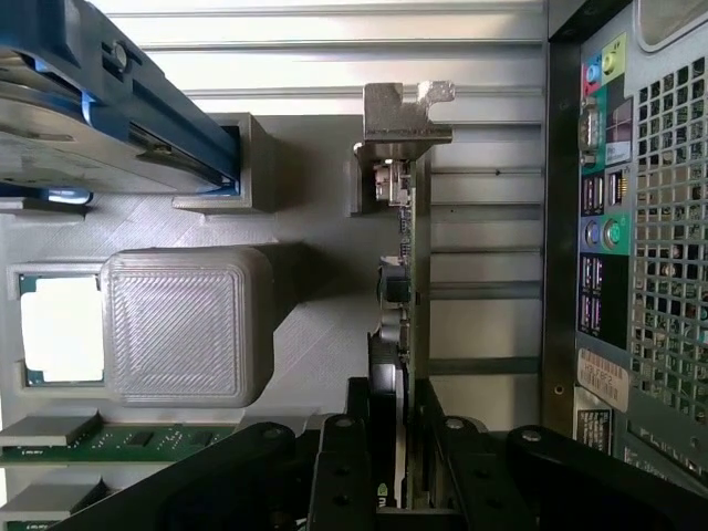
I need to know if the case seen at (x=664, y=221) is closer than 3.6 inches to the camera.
No
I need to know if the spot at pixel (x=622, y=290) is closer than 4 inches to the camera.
No
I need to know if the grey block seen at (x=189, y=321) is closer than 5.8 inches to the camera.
Yes
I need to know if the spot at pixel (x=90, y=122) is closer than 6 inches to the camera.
Yes
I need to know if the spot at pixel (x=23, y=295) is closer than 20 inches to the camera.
Yes
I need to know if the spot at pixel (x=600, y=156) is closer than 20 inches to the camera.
Yes
